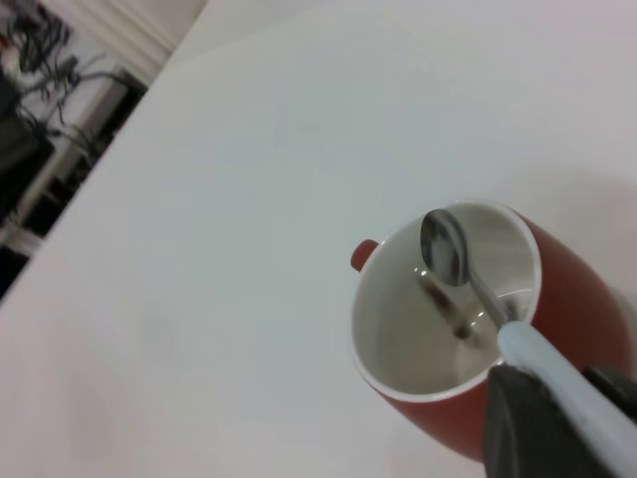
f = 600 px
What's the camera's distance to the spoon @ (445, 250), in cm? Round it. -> around 21 centimetres
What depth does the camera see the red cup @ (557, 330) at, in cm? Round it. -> around 20 centimetres
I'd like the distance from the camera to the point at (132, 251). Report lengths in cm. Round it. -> around 58 centimetres
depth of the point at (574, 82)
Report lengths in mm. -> around 329 millimetres
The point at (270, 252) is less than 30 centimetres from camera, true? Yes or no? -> no
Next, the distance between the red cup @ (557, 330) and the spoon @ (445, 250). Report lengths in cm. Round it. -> around 4 centimetres
